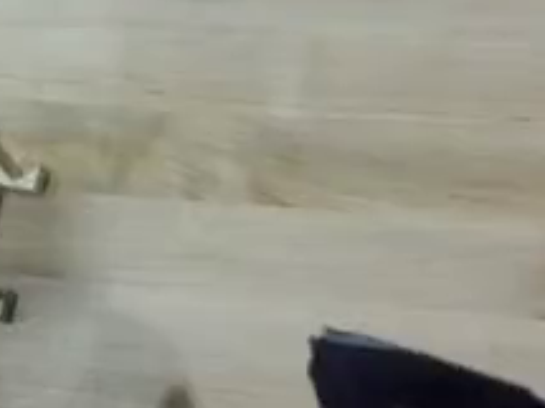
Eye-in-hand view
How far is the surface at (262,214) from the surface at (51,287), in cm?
11.2 cm
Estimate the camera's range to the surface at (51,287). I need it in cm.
45.8 cm
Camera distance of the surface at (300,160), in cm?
47.7 cm
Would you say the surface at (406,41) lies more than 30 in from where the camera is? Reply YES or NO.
NO
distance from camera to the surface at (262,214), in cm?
47.0 cm
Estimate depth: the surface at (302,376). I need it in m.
0.447 m
